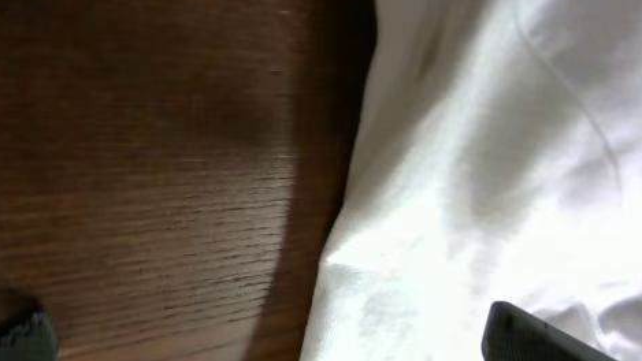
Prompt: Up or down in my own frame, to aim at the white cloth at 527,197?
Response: Up

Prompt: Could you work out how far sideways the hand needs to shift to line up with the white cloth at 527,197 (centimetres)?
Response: 6.9 centimetres right

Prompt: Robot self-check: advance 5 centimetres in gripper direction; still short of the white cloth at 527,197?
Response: No

